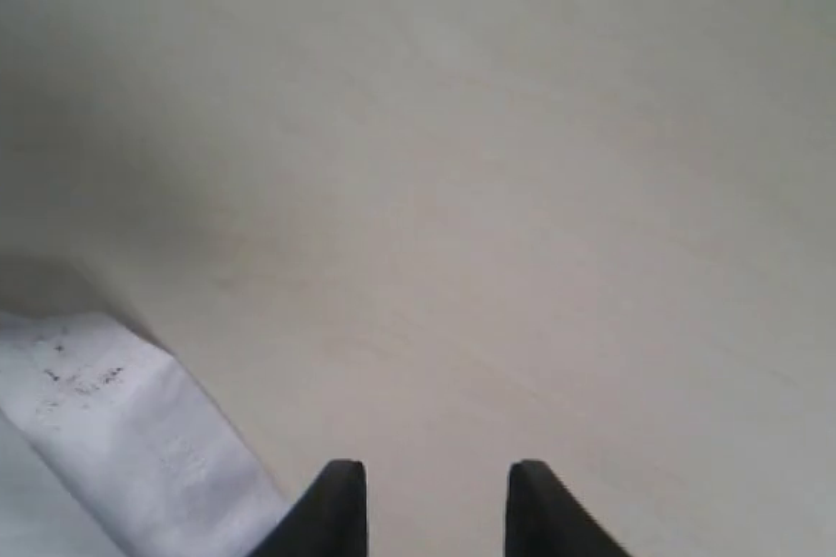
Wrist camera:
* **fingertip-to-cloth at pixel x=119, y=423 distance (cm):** 10.4
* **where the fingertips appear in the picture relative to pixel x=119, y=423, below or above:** below
